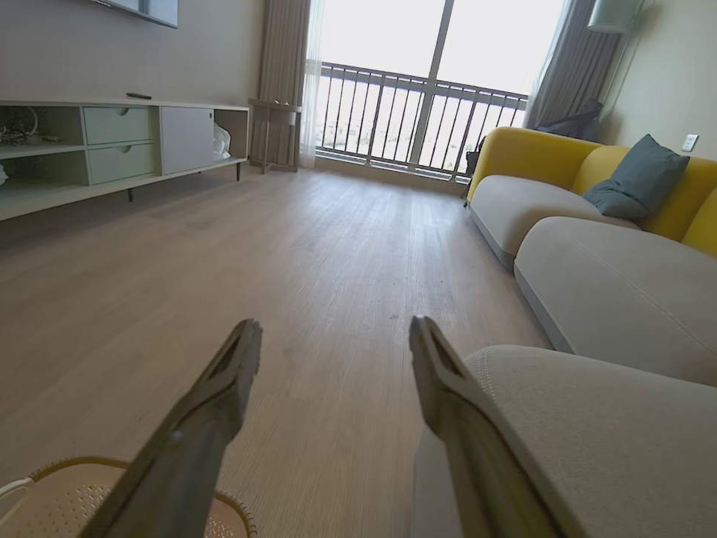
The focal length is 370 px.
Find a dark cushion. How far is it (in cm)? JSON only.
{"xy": [629, 196], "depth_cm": 157.1}
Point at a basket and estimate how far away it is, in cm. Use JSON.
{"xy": [45, 505], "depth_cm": 43.8}
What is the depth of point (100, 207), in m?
1.81
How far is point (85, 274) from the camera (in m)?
1.20
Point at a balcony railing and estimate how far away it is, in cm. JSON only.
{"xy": [407, 122], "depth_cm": 352.8}
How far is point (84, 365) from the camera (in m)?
0.83
